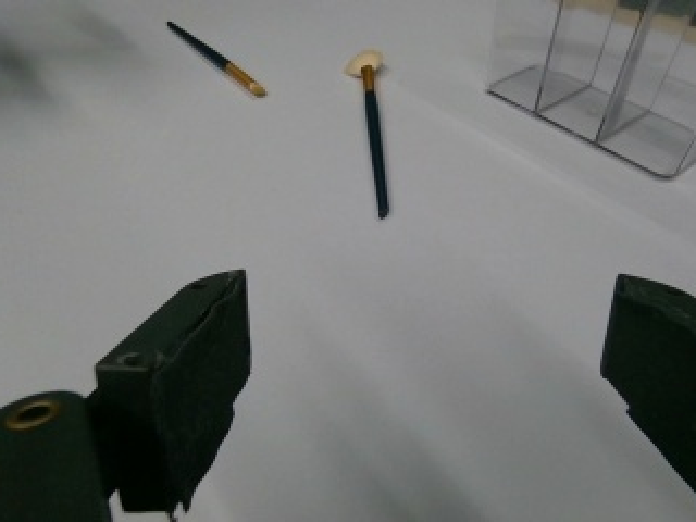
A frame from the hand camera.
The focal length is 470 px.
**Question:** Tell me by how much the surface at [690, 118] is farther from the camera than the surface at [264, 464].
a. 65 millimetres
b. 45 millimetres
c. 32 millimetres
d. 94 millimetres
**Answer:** a.

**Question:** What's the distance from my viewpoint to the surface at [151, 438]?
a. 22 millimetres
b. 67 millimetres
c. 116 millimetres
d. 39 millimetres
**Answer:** b.

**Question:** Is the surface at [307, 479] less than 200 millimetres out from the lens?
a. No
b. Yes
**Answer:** b.

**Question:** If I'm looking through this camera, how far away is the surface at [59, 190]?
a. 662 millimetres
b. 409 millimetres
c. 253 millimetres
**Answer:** c.

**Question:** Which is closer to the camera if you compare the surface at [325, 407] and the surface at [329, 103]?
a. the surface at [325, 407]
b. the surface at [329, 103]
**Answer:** a.

